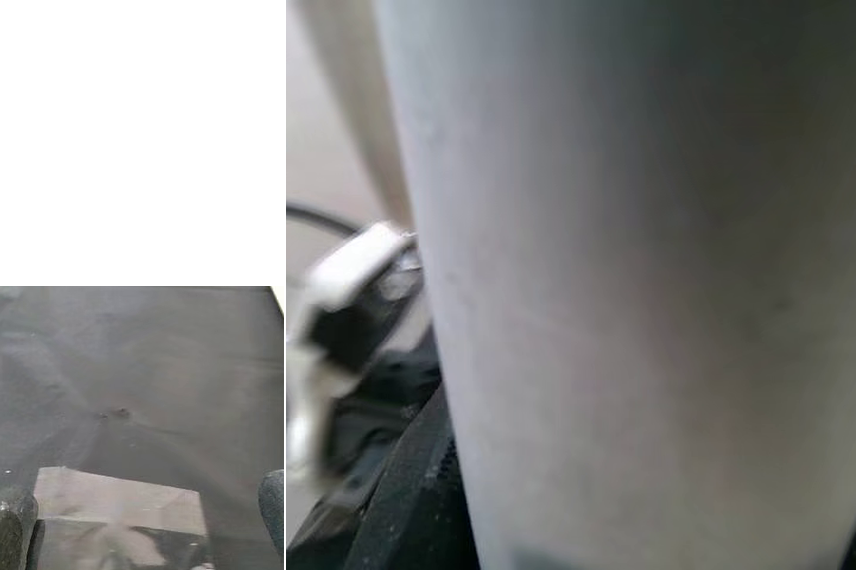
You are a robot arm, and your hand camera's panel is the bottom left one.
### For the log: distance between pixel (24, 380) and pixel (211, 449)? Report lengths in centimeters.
Around 8.9 centimeters, point to point.

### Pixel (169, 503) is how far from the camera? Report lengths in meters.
Estimated at 0.124 meters.

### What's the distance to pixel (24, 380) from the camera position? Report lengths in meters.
It's about 0.163 meters away.

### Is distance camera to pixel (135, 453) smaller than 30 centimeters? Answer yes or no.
Yes.

